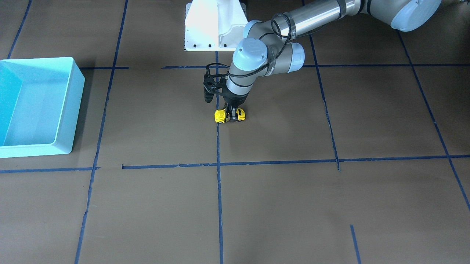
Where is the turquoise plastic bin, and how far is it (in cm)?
(41, 99), 89.6 cm
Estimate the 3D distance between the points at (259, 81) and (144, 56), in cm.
46.4
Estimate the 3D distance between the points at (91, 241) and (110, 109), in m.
0.429
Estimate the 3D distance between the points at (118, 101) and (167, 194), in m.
0.393
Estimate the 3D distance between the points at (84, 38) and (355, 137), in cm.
111.3
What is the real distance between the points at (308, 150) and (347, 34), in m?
0.584
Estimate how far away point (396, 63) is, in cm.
104.5
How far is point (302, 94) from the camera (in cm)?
96.2
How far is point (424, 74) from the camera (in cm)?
102.4
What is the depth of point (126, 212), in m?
0.760
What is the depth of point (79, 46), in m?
1.012
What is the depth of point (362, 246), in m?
0.748
